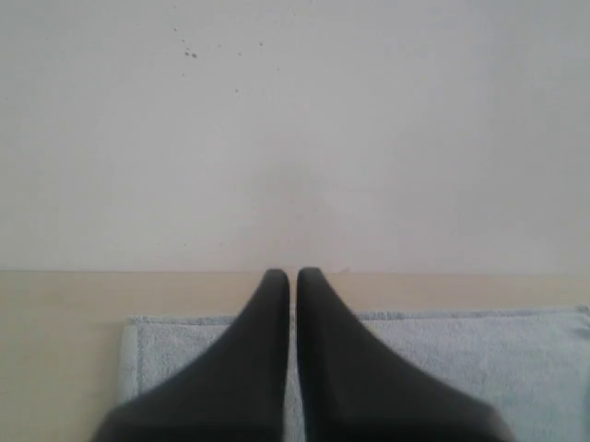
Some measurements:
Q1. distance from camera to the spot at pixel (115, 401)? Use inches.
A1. That's 16.7 inches.

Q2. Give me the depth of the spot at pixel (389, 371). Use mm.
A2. The camera is 69 millimeters from the spot at pixel (389, 371).

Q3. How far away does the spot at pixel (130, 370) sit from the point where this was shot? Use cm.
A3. Somewhere near 46.4 centimeters.

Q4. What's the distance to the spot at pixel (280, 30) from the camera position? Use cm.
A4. About 62.8 centimeters.

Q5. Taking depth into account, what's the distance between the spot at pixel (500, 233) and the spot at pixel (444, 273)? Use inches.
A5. Looks like 4.9 inches.

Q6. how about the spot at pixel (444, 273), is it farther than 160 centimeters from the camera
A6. No

